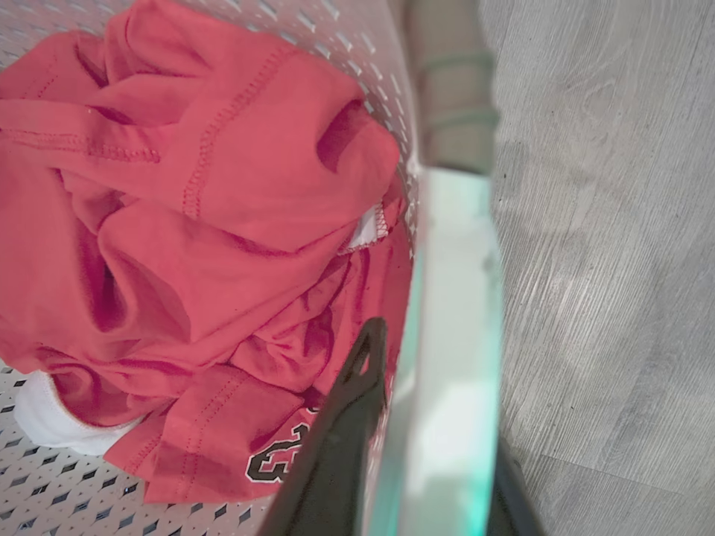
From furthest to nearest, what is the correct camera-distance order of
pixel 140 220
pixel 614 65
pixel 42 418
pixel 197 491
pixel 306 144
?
pixel 614 65 > pixel 42 418 > pixel 197 491 > pixel 140 220 > pixel 306 144

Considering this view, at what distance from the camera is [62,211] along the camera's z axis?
0.154 m

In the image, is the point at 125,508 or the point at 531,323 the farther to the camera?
the point at 531,323

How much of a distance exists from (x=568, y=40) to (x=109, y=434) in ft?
1.694

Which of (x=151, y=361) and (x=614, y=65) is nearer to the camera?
(x=151, y=361)

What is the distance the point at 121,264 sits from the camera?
0.157m

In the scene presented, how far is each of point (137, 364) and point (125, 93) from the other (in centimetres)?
12.0

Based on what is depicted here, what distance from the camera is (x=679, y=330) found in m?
0.373

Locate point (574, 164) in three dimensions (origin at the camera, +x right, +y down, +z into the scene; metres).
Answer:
(0.241, -0.115, 0.381)

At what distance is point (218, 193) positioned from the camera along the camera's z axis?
12.6 centimetres

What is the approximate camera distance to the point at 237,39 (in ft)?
0.416

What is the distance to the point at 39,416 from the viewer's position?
0.655 feet

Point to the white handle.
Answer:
[452, 313]

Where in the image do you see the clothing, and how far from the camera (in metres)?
(184, 223), 0.146 metres

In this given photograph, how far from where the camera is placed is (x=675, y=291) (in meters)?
0.371

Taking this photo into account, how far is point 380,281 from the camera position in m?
0.178

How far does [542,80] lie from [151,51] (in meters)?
0.389

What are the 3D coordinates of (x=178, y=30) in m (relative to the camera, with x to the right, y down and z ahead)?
(-0.063, -0.084, 0.134)

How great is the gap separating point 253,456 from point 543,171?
1.270 ft
